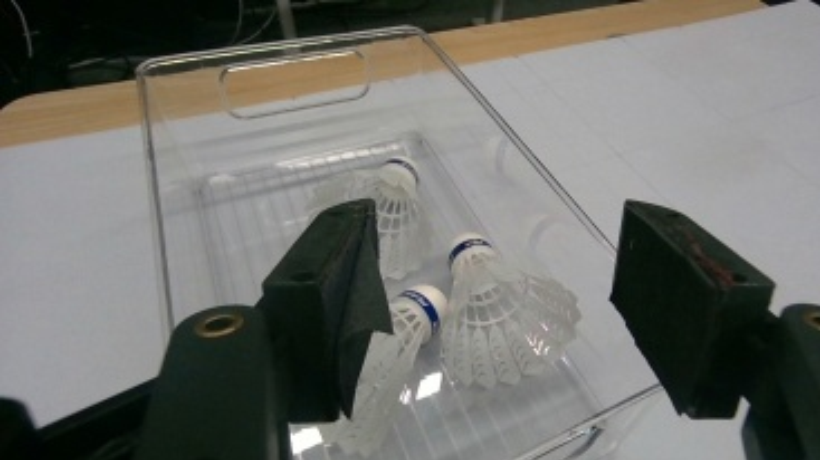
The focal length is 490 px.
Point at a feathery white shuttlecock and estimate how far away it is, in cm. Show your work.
Position in the image: (418, 307)
Opposite edges: (343, 450), (432, 287)
Size in the image = sqrt((432 - 343)^2 + (450 - 287)^2) = 186 px
Actual size ≈ 8.0 cm
Depth = focal length * actual size / size in the image = 490 * 8.0 / 186 = 21.1 cm
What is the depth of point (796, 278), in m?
0.29
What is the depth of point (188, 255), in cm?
26.5
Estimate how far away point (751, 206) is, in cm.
33.2
